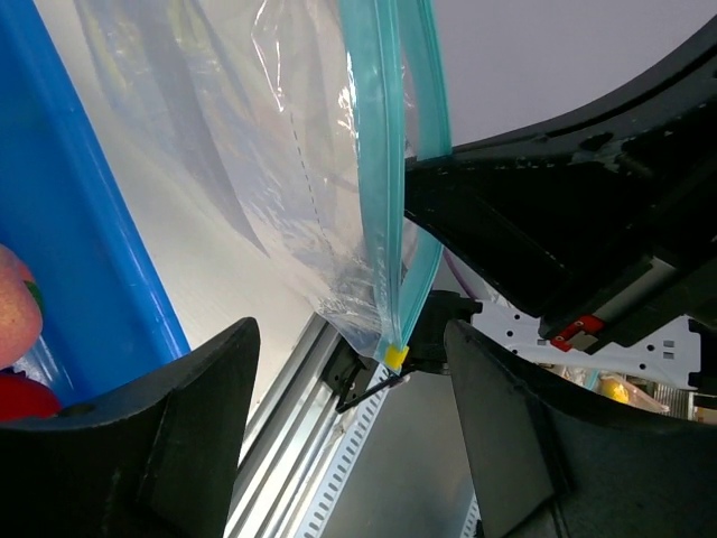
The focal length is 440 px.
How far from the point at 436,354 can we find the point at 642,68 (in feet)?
1.309

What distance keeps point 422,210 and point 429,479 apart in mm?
605

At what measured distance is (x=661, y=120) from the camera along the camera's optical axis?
11.4cm

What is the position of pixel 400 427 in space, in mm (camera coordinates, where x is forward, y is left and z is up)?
(611, -57, -217)

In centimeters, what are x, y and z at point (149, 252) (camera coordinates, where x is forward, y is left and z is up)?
(35.8, 17.3, 1.7)

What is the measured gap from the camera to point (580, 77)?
0.525 metres

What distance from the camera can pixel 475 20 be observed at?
1.735 feet

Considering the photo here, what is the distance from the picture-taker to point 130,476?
0.210 feet

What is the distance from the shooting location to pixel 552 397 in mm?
81

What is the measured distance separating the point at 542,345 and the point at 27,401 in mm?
406

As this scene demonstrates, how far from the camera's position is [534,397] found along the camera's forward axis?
8.2cm

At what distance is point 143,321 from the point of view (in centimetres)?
23.4

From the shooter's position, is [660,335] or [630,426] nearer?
[630,426]

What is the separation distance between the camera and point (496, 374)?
0.097 metres

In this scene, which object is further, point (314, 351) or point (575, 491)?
point (314, 351)

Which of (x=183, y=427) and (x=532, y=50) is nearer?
(x=183, y=427)

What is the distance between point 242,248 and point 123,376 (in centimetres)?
17.8

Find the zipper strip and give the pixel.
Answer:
(387, 168)
